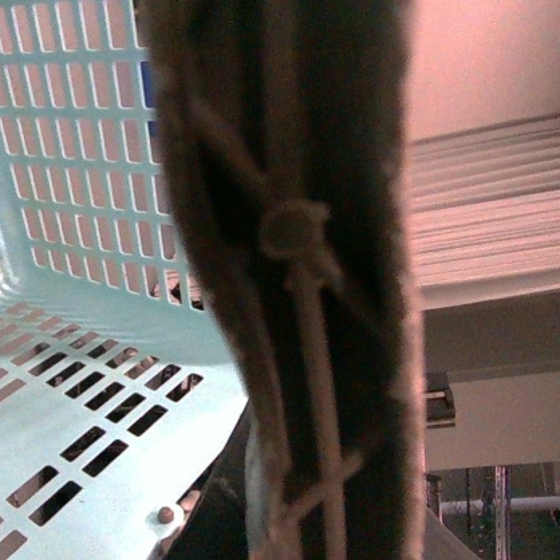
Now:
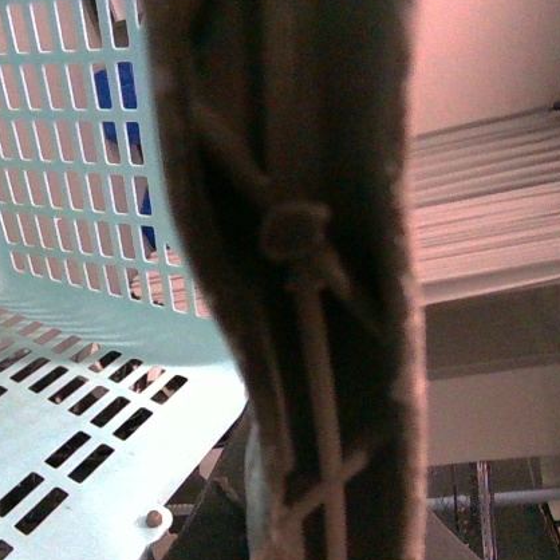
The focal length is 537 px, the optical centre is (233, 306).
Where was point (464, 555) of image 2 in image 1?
on the gripper
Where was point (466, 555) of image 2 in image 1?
on the gripper
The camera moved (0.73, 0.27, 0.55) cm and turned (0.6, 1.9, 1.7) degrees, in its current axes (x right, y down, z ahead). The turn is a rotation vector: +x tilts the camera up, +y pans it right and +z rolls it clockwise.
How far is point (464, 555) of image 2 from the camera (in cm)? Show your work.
Same point in image 1: it moves with the camera, so can't triangulate
Depth by eye ≈ 7.1 cm
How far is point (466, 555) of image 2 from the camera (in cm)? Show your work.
Same point in image 1: it moves with the camera, so can't triangulate
Depth by eye ≈ 7.1 cm
